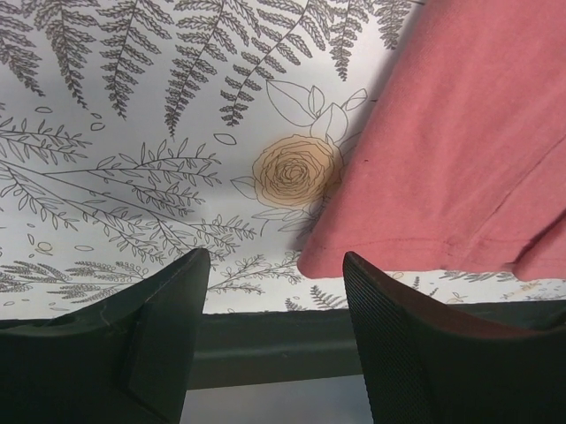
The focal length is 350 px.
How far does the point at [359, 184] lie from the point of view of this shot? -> That's 14.7 centimeters.
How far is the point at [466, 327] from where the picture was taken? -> I'd estimate 6.7 centimeters.
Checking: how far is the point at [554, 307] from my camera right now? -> Around 30.6 centimeters.
